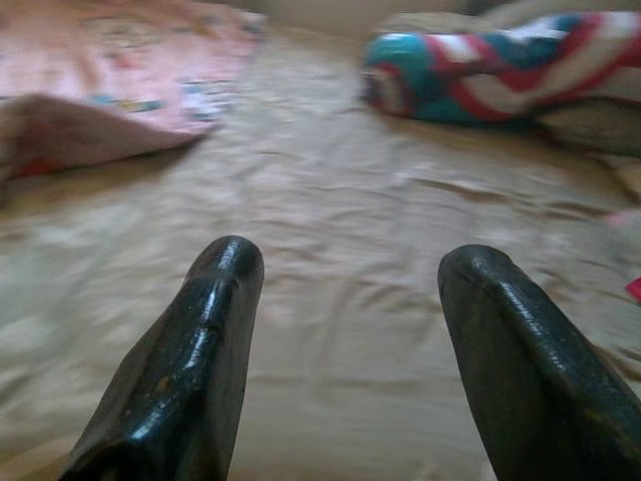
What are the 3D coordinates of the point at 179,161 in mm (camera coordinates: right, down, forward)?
(-242, -131, 689)

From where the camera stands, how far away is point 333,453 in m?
0.391

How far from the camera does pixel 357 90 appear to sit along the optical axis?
107.1 centimetres

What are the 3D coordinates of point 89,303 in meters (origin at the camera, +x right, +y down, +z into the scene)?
(-0.262, 0.073, 0.454)

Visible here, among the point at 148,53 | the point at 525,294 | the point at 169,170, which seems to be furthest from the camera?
the point at 148,53

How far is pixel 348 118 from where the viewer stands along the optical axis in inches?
36.95

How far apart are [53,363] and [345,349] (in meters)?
0.305

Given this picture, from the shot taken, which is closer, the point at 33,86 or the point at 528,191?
the point at 33,86

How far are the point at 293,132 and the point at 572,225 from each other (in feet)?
1.953

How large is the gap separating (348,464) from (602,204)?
0.805 metres

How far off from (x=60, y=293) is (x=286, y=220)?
31.4cm

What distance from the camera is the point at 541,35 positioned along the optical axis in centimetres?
90.6

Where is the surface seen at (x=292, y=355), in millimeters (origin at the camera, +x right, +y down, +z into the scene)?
(-32, 133, 459)

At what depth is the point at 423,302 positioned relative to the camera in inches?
22.00

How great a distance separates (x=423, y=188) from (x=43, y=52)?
0.826 m

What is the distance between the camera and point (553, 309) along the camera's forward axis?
0.070m

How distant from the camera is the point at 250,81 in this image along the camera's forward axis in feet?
3.214

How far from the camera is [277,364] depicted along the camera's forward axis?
1.465ft

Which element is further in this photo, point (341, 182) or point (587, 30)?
point (587, 30)

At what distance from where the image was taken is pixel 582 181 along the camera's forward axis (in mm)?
919

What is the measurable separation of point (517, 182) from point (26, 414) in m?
0.900

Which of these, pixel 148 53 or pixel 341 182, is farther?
pixel 148 53

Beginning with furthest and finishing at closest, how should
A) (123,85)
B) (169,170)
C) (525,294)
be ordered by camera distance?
(123,85)
(169,170)
(525,294)
